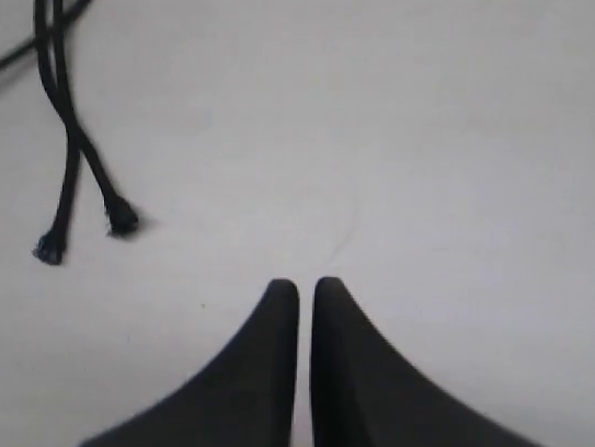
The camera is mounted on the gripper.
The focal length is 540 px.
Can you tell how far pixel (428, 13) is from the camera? 32.3cm
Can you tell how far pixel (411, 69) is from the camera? 32.1cm
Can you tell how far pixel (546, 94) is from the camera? 30.8cm
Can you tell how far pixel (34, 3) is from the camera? 36.0cm
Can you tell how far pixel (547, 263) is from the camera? 29.5cm
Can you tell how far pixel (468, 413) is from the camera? 6.9cm
